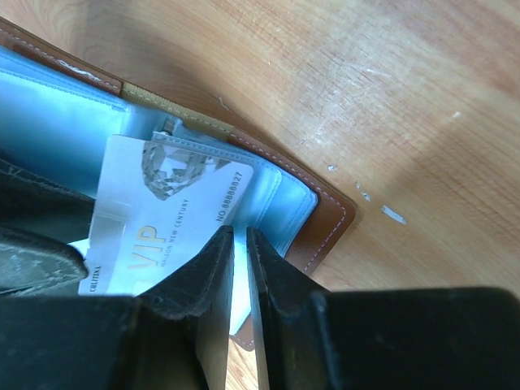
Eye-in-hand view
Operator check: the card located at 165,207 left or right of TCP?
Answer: In the photo, the card located at 165,207 is found to the left of the gripper.
